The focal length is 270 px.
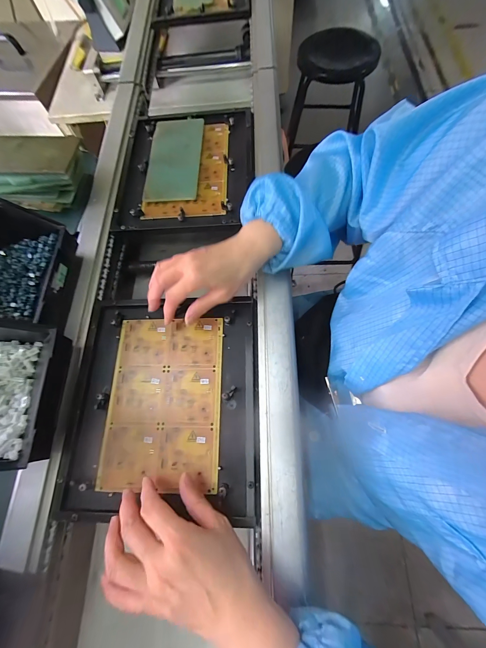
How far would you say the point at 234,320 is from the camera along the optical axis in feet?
1.205

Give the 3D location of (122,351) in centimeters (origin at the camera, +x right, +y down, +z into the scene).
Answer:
(-16.6, 3.8, 36.6)

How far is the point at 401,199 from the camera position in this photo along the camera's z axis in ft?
0.874

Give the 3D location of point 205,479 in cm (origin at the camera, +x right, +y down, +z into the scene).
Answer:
(-4.3, 17.9, 30.7)

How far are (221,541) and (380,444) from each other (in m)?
0.164

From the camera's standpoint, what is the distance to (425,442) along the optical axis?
0.652 feet

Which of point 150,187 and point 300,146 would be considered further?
point 300,146

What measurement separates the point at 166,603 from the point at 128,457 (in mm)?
148

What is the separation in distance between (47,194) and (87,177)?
3.27 inches

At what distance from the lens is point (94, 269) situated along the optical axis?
16.33 inches

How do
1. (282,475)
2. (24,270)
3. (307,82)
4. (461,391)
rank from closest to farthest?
(461,391) < (282,475) < (24,270) < (307,82)

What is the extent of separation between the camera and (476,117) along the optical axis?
0.667ft

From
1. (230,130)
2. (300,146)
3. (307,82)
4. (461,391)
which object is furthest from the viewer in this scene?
(300,146)

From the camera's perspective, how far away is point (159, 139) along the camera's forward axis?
19.32 inches

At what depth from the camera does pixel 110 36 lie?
0.781 metres

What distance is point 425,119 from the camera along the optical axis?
0.261m

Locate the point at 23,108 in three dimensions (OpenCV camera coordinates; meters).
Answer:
(-0.731, -0.717, 0.886)

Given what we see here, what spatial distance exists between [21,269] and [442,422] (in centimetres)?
51.1

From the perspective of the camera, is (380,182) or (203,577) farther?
(380,182)

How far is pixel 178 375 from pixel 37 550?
0.238 m

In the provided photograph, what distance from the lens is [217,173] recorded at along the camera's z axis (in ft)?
1.519

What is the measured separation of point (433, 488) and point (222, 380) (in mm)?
227

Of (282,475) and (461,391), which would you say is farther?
(282,475)
